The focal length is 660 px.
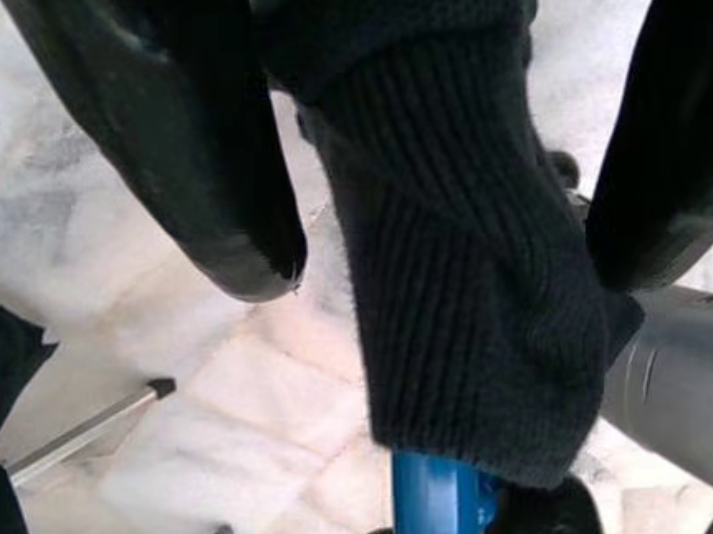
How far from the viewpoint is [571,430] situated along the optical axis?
0.228ft

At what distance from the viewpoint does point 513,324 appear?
0.065 meters

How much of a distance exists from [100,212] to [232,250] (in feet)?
2.892

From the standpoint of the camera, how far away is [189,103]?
0.066 meters

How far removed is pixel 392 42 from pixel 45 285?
38.31 inches

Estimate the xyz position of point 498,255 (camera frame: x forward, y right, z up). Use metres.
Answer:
(0.065, 0.014, 0.001)

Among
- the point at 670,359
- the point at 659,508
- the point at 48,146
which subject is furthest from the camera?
the point at 659,508

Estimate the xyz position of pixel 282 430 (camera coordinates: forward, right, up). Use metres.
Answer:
(1.044, -0.117, -0.260)

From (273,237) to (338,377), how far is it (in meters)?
0.928

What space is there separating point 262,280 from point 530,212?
41 mm

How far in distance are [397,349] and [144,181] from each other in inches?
1.24

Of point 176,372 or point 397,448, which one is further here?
point 176,372

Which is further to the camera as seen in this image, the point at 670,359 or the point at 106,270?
the point at 106,270

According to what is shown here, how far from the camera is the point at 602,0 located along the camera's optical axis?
0.762 meters

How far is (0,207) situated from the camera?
0.904 m

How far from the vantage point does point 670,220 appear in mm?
76

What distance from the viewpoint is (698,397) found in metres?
0.263

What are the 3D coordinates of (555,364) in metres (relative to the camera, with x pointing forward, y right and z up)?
(0.068, 0.021, -0.010)

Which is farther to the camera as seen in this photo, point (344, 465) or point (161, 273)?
point (344, 465)

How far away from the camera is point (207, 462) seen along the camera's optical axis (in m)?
1.067

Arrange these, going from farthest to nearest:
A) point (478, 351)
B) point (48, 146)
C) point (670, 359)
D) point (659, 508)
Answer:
point (659, 508), point (48, 146), point (670, 359), point (478, 351)

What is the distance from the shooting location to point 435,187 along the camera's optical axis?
66mm

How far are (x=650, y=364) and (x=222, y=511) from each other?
0.979 m
